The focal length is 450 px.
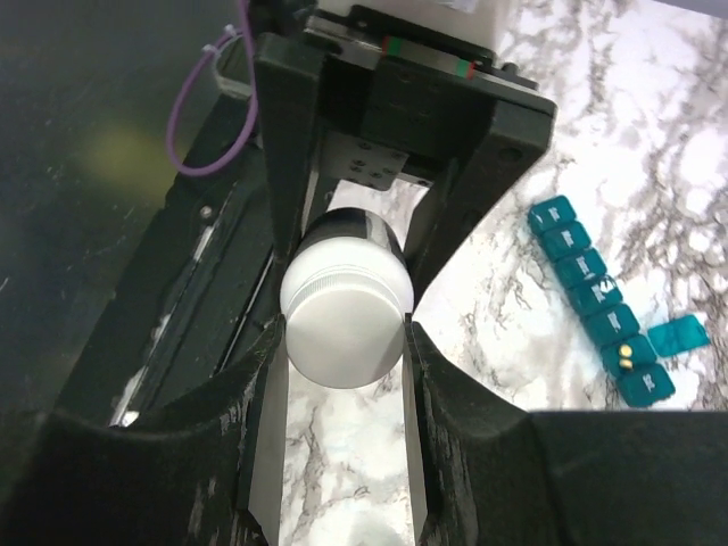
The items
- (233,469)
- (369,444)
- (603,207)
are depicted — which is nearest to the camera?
(233,469)

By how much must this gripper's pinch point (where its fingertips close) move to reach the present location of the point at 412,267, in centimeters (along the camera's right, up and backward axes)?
(2.6, 2.3, -4.4)

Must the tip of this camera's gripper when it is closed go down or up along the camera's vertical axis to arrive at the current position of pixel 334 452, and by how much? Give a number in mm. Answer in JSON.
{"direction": "down", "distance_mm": 133}

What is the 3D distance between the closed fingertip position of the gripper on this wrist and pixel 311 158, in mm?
66

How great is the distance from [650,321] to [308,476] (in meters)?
0.343

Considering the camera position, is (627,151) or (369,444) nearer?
(369,444)

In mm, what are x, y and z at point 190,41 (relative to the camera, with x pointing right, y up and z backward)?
(-203, 269, -509)

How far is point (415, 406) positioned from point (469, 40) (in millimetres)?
112

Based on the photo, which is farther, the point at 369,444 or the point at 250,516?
the point at 369,444

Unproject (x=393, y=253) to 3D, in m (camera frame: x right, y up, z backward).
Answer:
(0.010, 0.008, -0.168)

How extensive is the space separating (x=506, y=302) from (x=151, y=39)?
49.2cm

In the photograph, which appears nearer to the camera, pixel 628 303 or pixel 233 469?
pixel 233 469

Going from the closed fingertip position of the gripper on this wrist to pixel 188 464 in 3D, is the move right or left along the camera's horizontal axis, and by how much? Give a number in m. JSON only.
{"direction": "left", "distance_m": 0.016}

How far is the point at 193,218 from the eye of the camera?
1.462ft

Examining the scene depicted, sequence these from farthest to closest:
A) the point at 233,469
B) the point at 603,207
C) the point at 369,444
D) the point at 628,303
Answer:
the point at 603,207
the point at 628,303
the point at 369,444
the point at 233,469

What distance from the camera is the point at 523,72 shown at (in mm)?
499

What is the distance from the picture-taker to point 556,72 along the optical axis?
498mm

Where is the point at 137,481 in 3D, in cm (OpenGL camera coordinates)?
(-2.6, -2.3, -4.9)

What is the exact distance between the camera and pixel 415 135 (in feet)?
0.559

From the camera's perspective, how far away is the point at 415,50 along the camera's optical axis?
0.457ft

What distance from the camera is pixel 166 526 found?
0.186 feet

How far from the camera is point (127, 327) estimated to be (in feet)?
1.361

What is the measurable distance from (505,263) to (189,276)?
0.306 m

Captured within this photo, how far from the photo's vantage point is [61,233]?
442mm

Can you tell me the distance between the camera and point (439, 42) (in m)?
0.140

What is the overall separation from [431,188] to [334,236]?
0.198 feet

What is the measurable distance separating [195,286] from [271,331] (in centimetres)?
32.4
